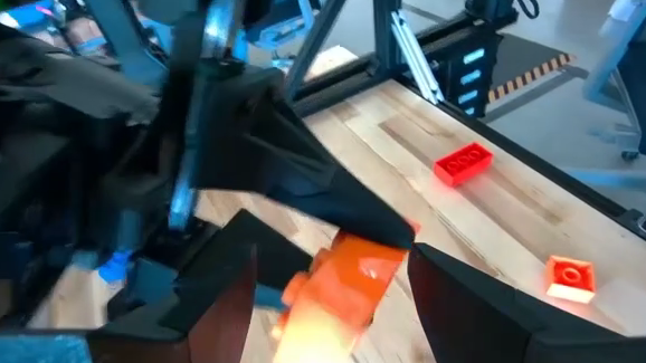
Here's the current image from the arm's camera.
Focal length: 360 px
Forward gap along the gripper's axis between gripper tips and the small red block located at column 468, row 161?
About 33.5 cm along the axis.
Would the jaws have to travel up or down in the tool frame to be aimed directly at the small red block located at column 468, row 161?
The gripper should go down.
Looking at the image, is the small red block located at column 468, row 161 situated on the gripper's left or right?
The small red block located at column 468, row 161? right.
